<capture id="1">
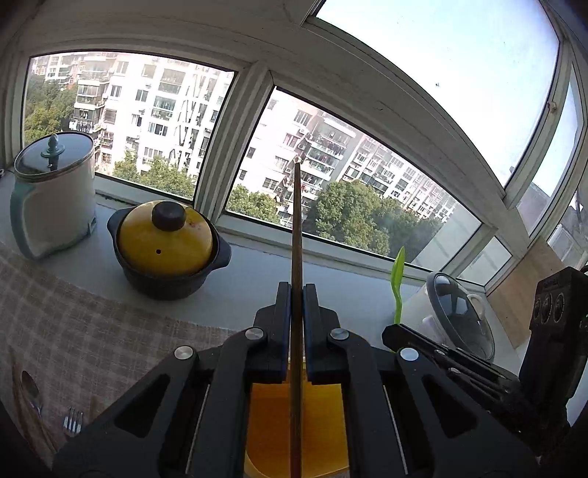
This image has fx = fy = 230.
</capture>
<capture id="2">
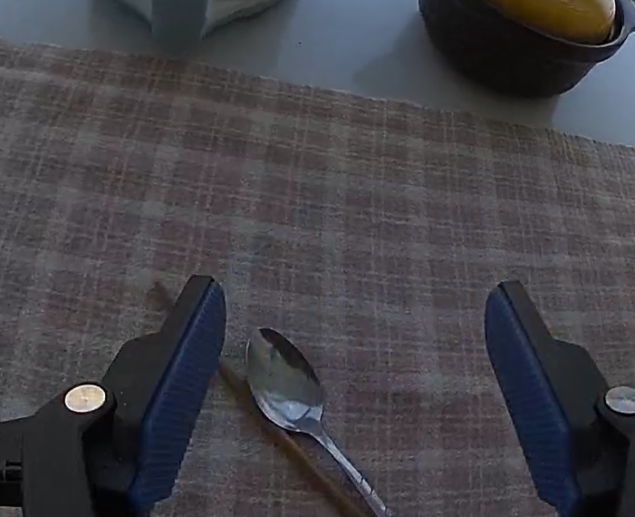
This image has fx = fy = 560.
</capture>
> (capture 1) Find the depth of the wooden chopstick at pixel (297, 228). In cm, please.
14.6
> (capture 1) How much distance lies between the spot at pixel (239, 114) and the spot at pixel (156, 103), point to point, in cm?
17.6
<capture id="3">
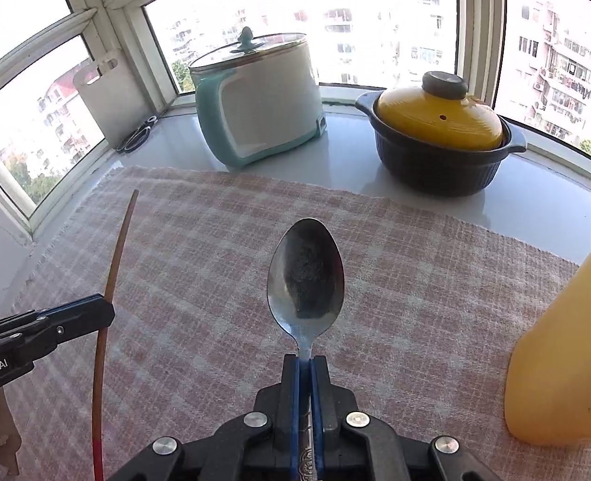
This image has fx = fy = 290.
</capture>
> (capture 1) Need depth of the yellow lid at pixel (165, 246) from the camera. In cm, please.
25.7
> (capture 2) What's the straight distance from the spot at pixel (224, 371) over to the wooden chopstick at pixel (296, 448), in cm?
4.9
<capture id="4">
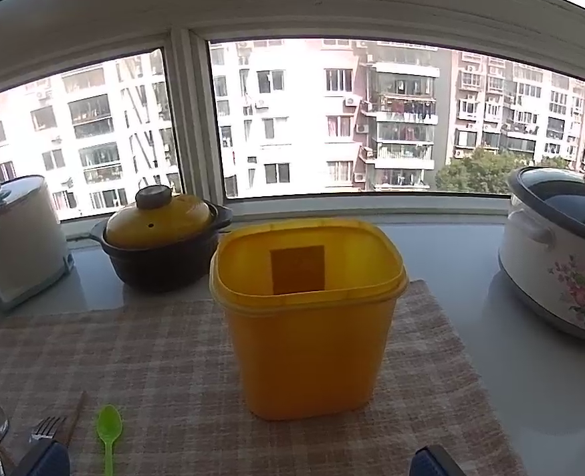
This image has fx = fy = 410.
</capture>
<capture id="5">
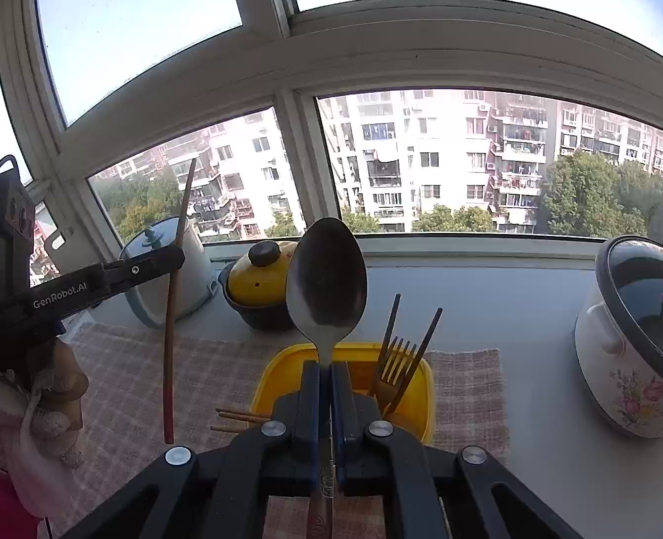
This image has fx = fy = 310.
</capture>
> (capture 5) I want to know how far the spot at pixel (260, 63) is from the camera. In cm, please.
37.1
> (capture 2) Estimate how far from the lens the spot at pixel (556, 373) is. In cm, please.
8.5
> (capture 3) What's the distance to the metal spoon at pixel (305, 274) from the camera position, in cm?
13.1
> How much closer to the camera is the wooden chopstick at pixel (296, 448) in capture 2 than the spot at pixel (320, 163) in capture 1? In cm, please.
20.1
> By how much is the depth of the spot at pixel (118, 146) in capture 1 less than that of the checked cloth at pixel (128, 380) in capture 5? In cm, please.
9.3
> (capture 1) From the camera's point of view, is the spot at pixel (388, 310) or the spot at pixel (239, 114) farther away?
spot at pixel (388, 310)
